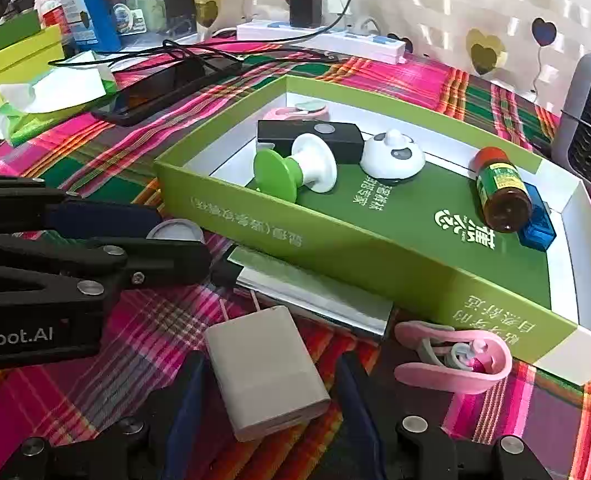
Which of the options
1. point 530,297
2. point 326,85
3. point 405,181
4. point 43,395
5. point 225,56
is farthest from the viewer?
point 225,56

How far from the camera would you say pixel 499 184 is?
0.549ft

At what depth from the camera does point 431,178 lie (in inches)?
8.25

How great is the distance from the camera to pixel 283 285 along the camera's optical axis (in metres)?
0.138

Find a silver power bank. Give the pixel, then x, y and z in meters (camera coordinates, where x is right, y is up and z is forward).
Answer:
[310, 293], at (0.006, -0.022, 0.136)

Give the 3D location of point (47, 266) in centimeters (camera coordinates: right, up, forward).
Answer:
(-6.8, -0.6, 7.5)

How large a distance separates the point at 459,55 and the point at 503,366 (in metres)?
0.506

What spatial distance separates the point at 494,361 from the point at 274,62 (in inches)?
15.29

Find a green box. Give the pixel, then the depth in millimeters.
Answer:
(327, 257), 139 millimeters

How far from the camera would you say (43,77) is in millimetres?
265

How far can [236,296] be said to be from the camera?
144 millimetres

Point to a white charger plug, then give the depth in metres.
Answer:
(269,371), 0.102 metres

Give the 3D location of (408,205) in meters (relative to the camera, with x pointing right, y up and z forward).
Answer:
(0.065, 0.021, 0.189)

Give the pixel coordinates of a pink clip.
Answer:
(454, 357)

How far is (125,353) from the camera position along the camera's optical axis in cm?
12.1

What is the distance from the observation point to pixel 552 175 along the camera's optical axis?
0.621ft

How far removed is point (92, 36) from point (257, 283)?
0.598 m

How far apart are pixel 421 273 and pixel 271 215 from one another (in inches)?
2.49

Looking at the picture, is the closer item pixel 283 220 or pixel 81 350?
pixel 81 350

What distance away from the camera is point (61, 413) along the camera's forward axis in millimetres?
98

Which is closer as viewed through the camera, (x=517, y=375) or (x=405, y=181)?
(x=517, y=375)
